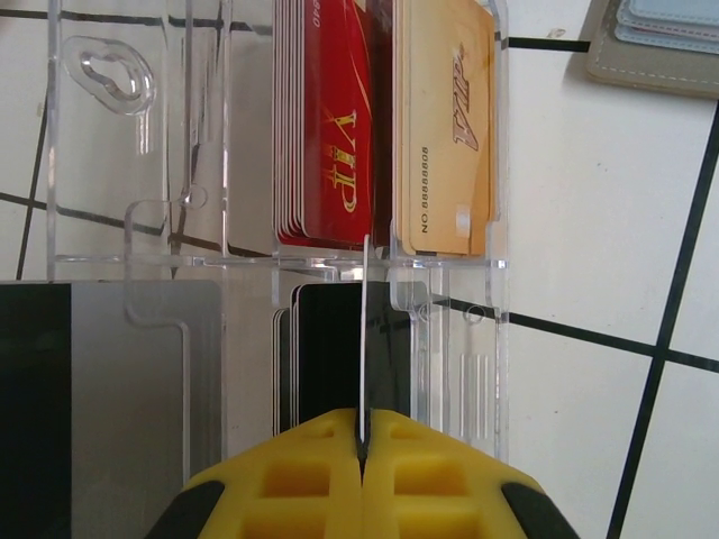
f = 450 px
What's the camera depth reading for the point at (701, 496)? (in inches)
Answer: 5.6 inches
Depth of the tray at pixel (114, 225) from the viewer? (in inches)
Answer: 8.7 inches
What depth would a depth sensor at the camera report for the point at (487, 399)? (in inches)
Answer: 6.4 inches
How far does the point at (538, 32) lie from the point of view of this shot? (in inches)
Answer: 6.3 inches
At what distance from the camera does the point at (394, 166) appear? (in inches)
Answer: 4.8 inches
